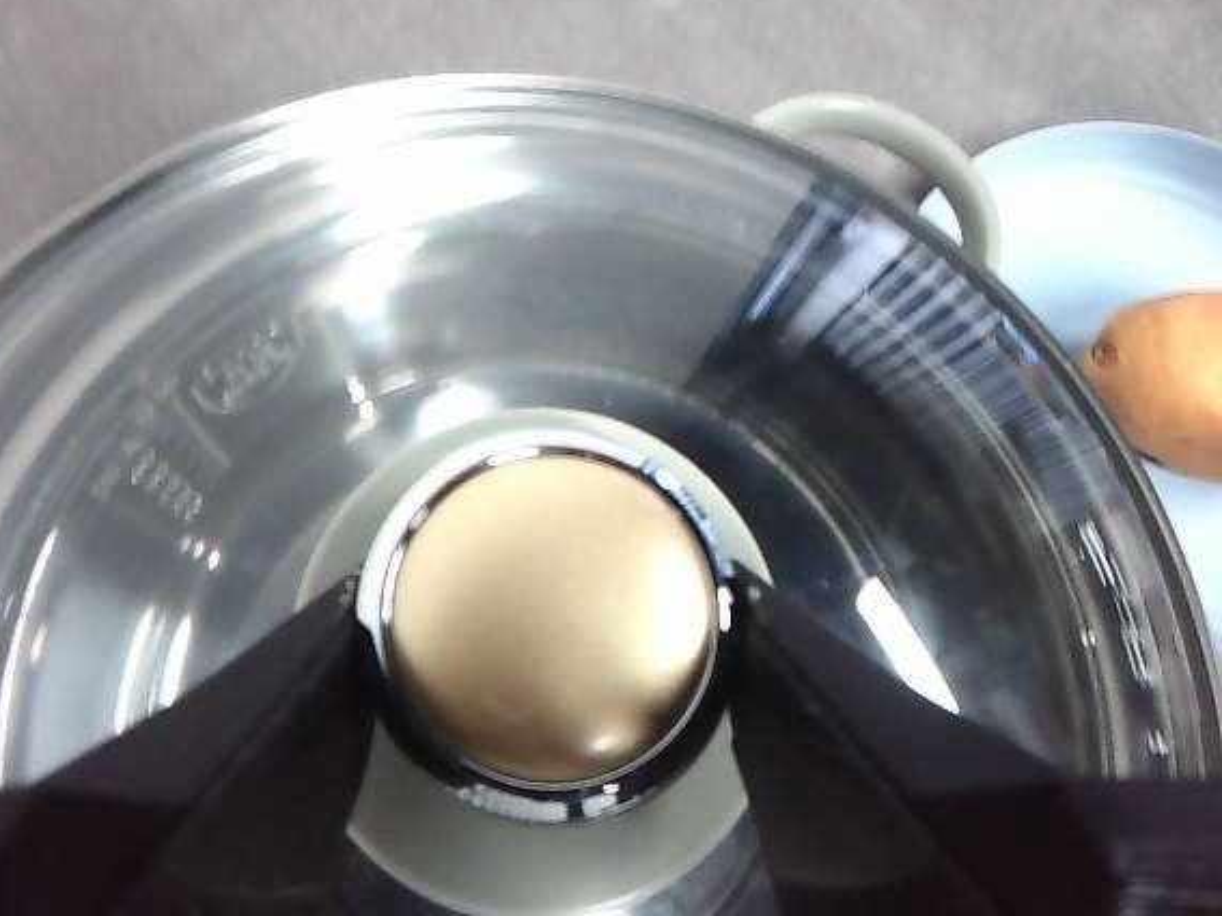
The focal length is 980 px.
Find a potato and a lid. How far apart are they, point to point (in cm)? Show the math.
Potato: at (1151, 361), depth ≈ 30.0 cm
Lid: at (179, 419), depth ≈ 18.5 cm
Offset in the image plane ≈ 25.4 cm
Depth offset = 30.0 − 18.5 = 11.5 cm
Straight-line distance = √(offset in the image plane² + depth offset²) = √(25.4² + 11.5²) = 27.9 cm
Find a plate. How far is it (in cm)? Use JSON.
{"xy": [1108, 205], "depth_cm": 36.4}
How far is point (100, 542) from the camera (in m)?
0.180
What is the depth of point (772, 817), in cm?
10.6
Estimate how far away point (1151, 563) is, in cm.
17.0
